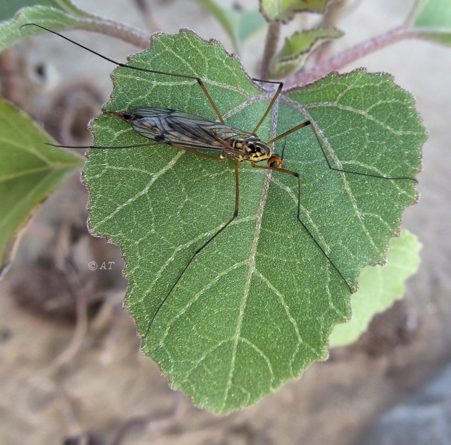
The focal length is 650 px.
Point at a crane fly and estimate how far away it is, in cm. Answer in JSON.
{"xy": [214, 146], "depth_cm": 6.6}
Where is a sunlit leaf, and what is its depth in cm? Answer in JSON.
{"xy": [267, 245], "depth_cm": 5.8}
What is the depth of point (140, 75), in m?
0.058
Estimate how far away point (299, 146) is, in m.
0.062
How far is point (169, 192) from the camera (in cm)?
5.8
